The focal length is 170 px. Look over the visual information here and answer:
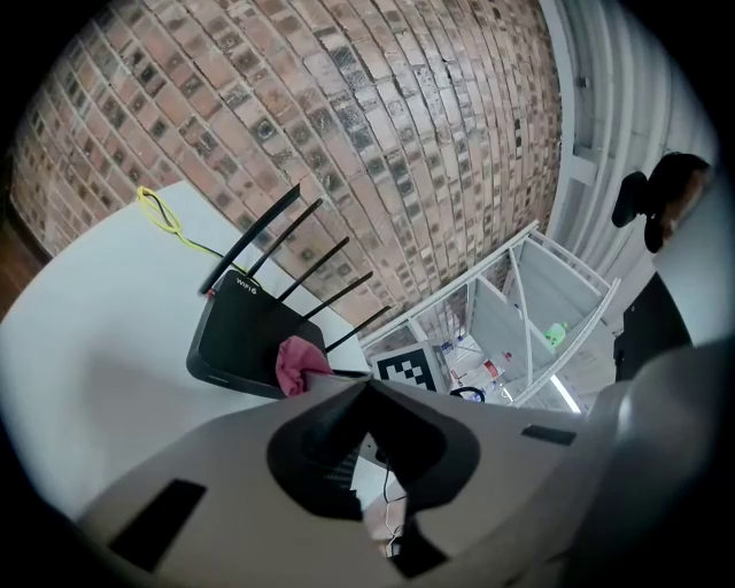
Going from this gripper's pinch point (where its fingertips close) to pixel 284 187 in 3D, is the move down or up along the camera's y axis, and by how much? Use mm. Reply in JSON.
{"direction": "up", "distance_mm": 322}

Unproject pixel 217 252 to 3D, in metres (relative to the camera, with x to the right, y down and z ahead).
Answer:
(-0.307, -0.085, 0.286)

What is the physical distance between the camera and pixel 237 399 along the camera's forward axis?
18.0 cm

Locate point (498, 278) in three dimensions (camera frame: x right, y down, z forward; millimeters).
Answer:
(1022, -118, 1167)

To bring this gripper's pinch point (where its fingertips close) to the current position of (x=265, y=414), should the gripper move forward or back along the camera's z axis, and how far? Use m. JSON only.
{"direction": "back", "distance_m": 0.053}

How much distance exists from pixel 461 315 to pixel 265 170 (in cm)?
147.3

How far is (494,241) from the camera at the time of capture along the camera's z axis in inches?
33.12

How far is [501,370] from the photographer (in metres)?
0.747

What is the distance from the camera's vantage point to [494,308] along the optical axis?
33.85 inches

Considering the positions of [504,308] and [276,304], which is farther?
[504,308]

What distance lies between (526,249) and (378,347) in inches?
46.28

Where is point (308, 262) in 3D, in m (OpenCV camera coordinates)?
(-0.193, -0.102, 0.544)

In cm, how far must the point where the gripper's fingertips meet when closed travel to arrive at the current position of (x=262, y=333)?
21.4

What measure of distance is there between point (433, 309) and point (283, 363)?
3.258ft

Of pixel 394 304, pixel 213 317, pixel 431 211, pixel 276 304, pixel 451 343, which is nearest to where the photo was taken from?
pixel 213 317

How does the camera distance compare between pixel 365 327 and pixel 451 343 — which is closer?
pixel 365 327

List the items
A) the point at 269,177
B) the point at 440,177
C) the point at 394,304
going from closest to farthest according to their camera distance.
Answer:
the point at 269,177
the point at 440,177
the point at 394,304

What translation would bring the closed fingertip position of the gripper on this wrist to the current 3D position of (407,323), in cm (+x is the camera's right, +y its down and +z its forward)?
(19.9, 10.3, 78.3)

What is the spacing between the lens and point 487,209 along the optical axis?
0.664 meters

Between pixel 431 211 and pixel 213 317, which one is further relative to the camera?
pixel 431 211

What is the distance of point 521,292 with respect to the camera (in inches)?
26.08

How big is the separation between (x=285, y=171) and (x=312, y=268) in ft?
0.872

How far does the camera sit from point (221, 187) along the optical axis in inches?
12.19

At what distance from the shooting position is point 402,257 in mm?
679

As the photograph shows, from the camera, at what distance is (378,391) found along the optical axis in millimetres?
91

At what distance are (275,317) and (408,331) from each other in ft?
3.187

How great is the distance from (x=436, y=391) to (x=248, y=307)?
11.13 inches
